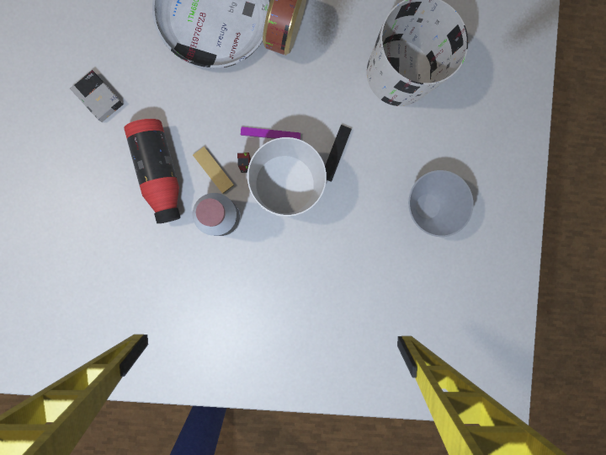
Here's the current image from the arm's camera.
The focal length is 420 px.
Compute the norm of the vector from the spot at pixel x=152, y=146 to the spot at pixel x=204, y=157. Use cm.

7

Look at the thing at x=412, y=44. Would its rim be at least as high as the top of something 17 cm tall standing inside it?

No.

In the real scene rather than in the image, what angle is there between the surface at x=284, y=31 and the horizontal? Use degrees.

49

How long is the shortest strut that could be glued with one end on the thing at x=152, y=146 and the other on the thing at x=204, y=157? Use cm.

3

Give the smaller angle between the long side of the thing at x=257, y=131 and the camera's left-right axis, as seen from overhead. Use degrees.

5

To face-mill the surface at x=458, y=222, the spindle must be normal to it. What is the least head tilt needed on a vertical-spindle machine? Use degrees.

65

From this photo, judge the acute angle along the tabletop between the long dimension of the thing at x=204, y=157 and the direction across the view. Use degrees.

52

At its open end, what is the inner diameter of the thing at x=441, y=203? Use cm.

8

